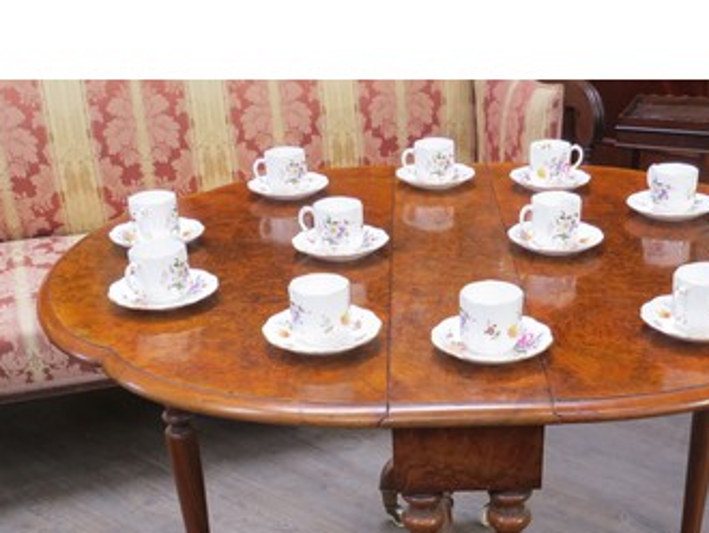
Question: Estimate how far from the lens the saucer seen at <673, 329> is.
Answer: approximately 158.0 centimetres

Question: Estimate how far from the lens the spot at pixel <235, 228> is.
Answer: approximately 192.5 centimetres

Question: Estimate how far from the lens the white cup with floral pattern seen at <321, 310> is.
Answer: approximately 155.8 centimetres

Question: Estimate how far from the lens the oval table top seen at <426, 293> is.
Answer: approximately 171.2 centimetres

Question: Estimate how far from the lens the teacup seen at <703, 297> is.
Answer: approximately 156.3 centimetres

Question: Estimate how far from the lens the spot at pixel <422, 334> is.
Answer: approximately 161.4 centimetres

